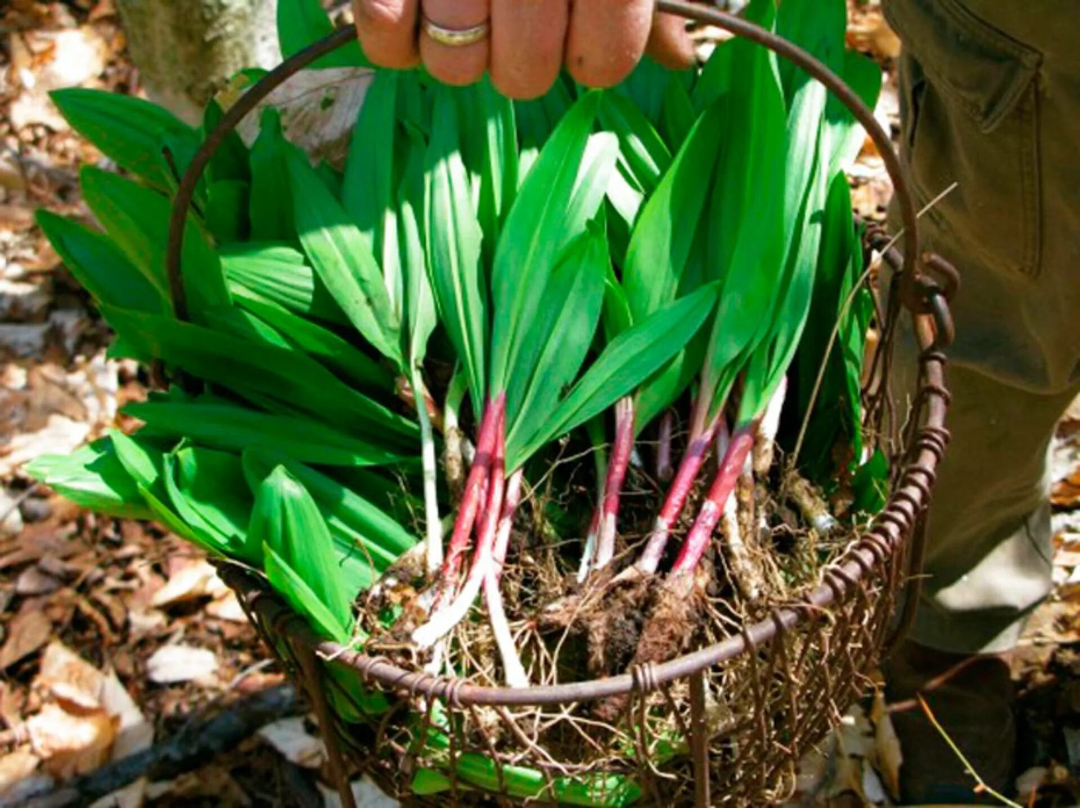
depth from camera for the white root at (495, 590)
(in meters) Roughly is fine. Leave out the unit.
0.71
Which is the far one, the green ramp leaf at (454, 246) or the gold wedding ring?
green ramp leaf
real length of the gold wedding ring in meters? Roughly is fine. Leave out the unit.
0.02
